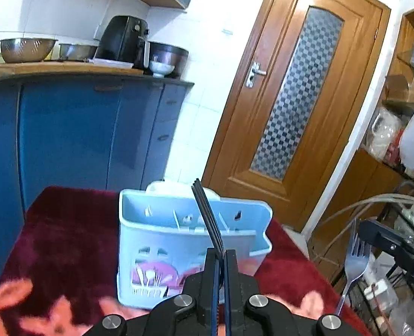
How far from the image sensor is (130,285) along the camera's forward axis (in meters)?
0.23

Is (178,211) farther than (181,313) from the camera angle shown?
Yes

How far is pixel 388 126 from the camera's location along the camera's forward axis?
1032 millimetres

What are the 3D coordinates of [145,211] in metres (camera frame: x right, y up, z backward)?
(-0.074, -0.051, -0.266)

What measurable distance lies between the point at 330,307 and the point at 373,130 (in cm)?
122.6

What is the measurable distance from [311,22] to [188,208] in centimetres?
160.1

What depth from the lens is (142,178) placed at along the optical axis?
140.1 cm

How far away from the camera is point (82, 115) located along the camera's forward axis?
67.9cm

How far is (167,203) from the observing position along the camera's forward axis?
0.892 ft

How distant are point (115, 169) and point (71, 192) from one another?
2.046 ft

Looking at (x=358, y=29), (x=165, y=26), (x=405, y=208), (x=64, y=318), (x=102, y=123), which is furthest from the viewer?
(x=165, y=26)

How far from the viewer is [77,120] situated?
664 mm

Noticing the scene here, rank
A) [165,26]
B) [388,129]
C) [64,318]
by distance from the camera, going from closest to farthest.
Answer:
[64,318], [388,129], [165,26]

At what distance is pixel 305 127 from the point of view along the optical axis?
147.2cm

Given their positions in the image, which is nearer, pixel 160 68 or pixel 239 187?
pixel 160 68

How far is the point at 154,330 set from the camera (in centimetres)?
5.7

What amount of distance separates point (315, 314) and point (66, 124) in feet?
2.62

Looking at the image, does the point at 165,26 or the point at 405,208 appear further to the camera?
the point at 165,26

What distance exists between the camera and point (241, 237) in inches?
9.46

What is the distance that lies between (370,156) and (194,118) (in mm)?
1184

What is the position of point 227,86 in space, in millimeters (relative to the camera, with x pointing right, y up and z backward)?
(131, 559, -1523)

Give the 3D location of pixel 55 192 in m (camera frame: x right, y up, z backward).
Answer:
(-0.328, -0.043, -0.421)

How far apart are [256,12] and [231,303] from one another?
1703 millimetres
